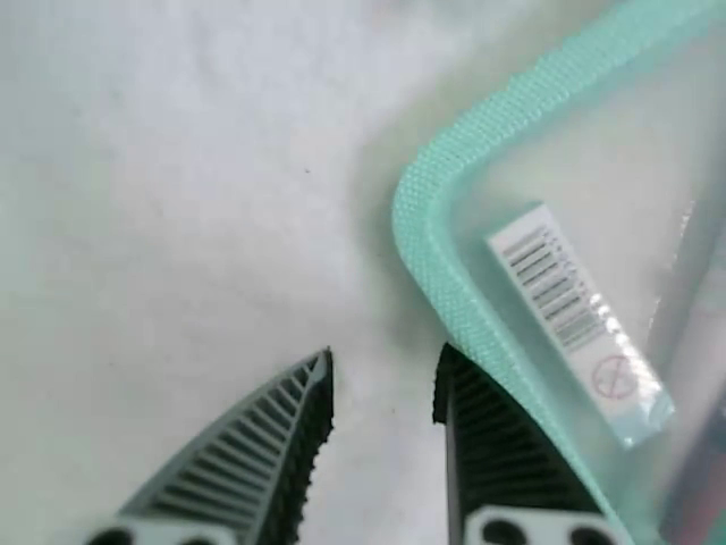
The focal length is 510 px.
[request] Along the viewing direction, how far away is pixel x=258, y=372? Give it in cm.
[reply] 15.0
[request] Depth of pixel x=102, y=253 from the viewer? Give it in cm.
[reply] 14.1
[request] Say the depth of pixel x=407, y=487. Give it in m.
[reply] 0.161
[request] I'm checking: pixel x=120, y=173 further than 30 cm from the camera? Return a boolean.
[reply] false
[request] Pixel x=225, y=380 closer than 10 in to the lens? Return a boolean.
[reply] true
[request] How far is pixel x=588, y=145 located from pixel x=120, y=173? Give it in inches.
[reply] 4.8
